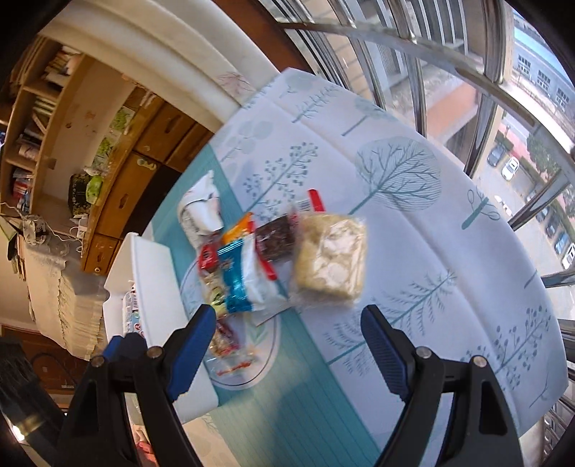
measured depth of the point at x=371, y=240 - 0.199 meters
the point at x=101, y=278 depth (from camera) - 1.003 meters
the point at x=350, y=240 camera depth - 0.179 meters
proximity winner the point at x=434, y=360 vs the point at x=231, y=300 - the point at x=434, y=360
